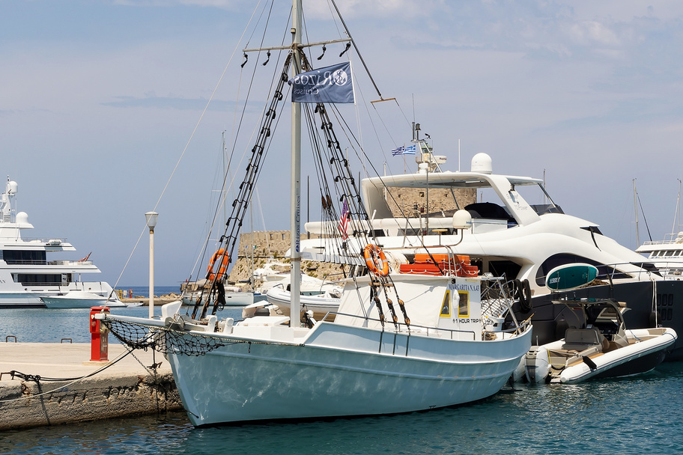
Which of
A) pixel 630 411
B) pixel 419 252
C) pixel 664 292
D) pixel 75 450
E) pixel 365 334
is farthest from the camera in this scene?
pixel 664 292

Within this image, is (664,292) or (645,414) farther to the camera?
(664,292)

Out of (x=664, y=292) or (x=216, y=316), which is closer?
(x=216, y=316)

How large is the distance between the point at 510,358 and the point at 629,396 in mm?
3695

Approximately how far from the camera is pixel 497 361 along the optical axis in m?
22.6

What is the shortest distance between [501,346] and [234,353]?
26.3ft

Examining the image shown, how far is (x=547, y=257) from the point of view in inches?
1266

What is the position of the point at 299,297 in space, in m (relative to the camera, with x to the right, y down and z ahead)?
(-0.84, 1.40, 18.77)

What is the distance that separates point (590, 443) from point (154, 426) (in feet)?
26.9

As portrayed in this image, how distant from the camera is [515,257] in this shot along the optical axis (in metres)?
31.5

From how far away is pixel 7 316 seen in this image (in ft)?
206

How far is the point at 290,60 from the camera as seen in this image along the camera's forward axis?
1925cm

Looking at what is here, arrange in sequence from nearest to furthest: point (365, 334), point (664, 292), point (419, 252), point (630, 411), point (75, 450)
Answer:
1. point (75, 450)
2. point (365, 334)
3. point (630, 411)
4. point (419, 252)
5. point (664, 292)

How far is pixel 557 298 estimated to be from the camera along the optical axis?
30.9 meters

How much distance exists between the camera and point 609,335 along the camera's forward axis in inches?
1231

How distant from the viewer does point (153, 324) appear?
16975 millimetres

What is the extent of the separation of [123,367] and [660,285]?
20.2m

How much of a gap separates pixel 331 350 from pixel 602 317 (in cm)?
1635

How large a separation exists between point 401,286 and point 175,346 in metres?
6.37

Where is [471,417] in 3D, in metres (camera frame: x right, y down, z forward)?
(2.77, 4.08, 20.63)

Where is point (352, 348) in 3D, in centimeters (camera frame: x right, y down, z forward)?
(19, 232, 1815)

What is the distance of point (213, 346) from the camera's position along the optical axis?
16.7 m

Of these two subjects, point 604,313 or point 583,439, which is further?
point 604,313
